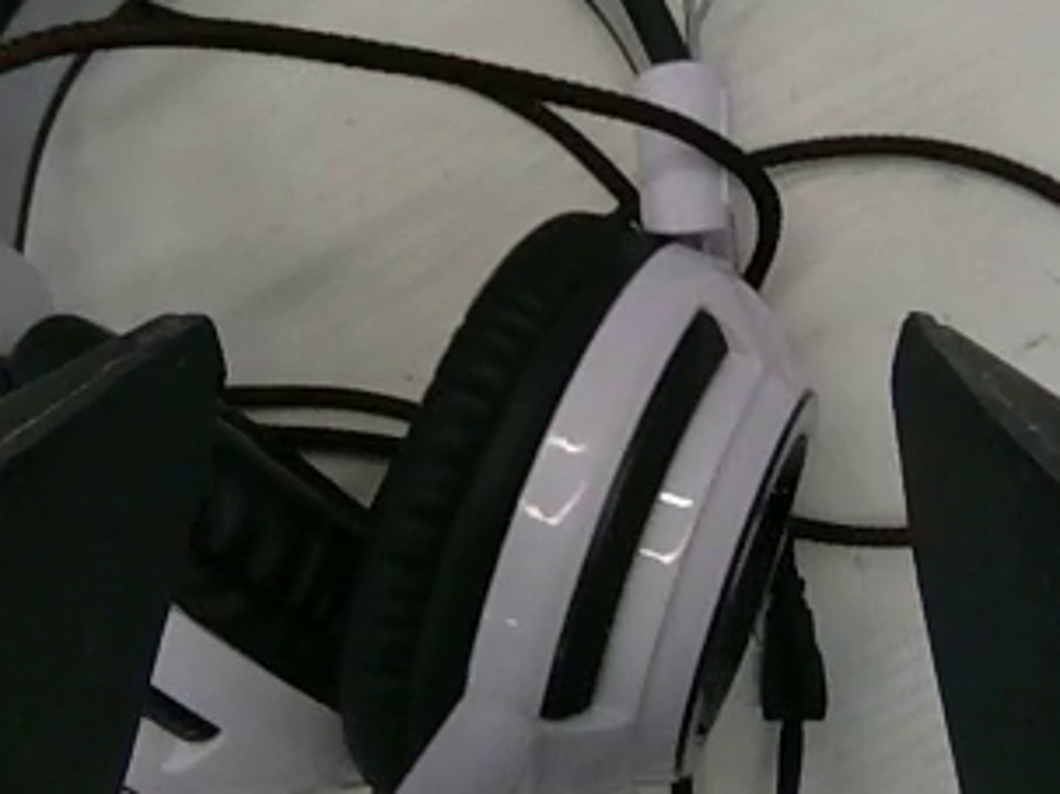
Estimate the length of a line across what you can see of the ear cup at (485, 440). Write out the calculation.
Physical span ≈ 8.6 cm
Opposite edges: (350, 751), (583, 219)
Apparent span = √((583 − 350)² + (751 − 219)²) = 581 px
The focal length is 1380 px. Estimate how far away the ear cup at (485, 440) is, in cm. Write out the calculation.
Distance from the camera = focal length × physical span ÷ apparent span = 1380 × 8.6 ÷ 581 = 20.4 cm
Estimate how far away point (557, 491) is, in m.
0.19
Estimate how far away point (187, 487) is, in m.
0.14
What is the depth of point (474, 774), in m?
0.19
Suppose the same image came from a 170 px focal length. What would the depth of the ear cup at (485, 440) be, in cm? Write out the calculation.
Distance from the camera = focal length × physical span ÷ apparent span = 170 × 8.6 ÷ 581 = 2.5 cm
